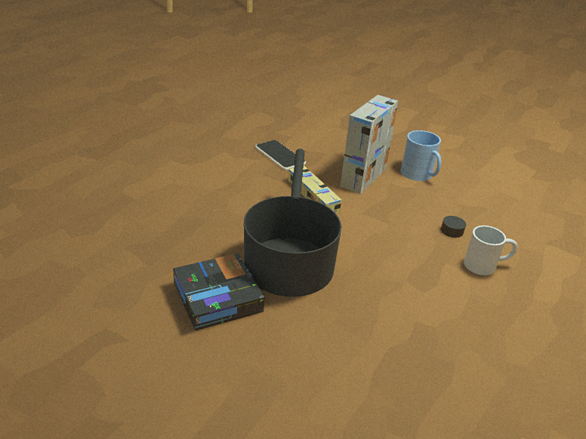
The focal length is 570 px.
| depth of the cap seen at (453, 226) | 1.35 metres |
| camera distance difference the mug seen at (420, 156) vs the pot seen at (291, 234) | 0.22 metres |
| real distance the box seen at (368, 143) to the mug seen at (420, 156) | 0.20 metres |
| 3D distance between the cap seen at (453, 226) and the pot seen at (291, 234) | 0.38 metres |
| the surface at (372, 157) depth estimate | 1.47 metres |
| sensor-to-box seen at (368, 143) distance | 1.40 metres |
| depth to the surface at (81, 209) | 1.35 metres |
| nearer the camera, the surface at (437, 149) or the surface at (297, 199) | the surface at (297, 199) |
